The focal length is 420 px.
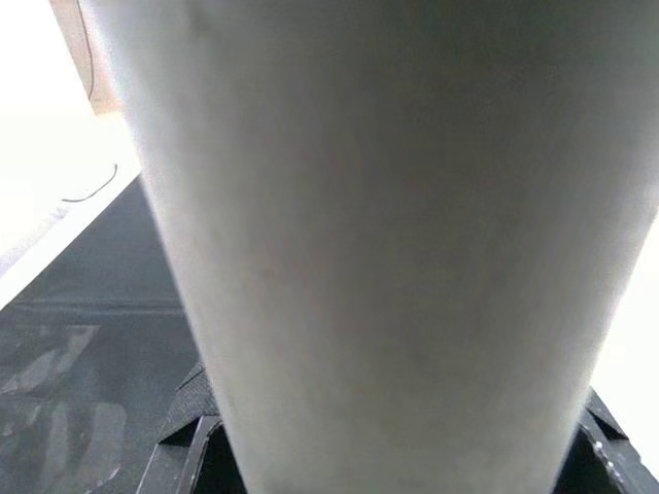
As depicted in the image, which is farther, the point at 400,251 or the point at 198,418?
the point at 198,418

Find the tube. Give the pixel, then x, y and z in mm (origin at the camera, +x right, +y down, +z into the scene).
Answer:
[382, 236], at (5, 0, 41)

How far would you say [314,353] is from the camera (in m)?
0.049

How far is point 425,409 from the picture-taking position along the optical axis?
5.1cm

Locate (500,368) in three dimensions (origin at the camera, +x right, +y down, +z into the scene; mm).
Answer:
(21, 16, 49)

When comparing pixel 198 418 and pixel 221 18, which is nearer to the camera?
pixel 221 18

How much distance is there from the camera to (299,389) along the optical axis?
0.053 meters

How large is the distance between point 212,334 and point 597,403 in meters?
0.062

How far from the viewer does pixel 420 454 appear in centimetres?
5.5

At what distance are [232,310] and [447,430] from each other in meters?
0.032

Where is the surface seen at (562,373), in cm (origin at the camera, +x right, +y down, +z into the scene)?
(3.1, 1.8, 5.4)

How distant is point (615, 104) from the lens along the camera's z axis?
0.038 metres

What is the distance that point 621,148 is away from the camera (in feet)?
0.132

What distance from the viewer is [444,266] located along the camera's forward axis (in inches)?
1.65

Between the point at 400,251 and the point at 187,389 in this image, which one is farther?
the point at 187,389

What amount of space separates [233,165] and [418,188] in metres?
0.019

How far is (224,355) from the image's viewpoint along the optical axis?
57 millimetres

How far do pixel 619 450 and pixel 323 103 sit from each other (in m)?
0.067
